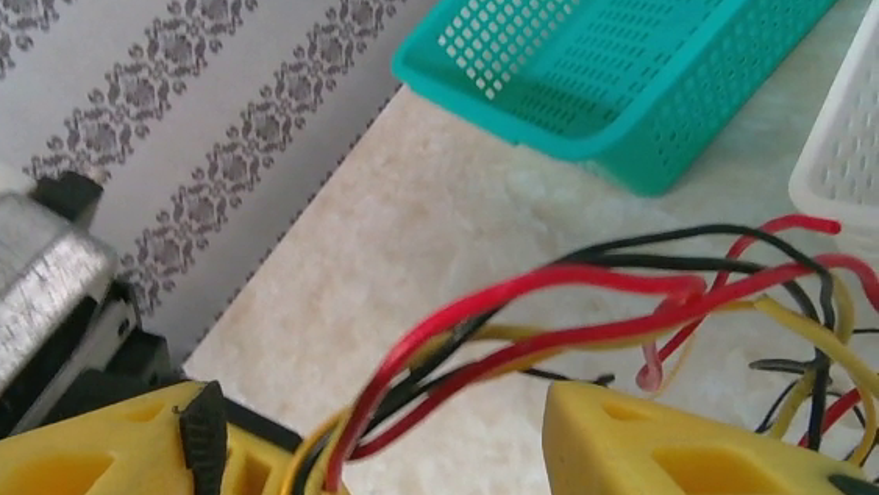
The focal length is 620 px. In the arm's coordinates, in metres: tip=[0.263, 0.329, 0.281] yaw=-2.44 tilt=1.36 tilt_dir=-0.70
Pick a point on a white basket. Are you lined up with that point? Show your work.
White basket: at (836, 177)
Spot straight below the gripper: below the picture
Offset right in the picture ≈ 0.108 m
Offset up in the picture ≈ 0.164 m
Picture right, in the arm's axes = (cos(yaw), sin(yaw)) = (cos(-2.44), sin(-2.44)) = (-0.764, -0.645)
Picture up, in the arm's axes = (-sin(yaw), cos(yaw)) = (0.645, -0.764)
Move = offset right × picture right + offset up × picture up = 0.108 × (-0.764, -0.645) + 0.164 × (0.645, -0.764) = (0.023, -0.195) m
Target = tip + move = (0.263, 0.329) + (0.023, -0.195) = (0.286, 0.134) m
Length of the move = √(0.023² + (-0.195)²) = 0.196 m
Lined up (within 0.02 m)? 0.196 ≥ 0.02, so no
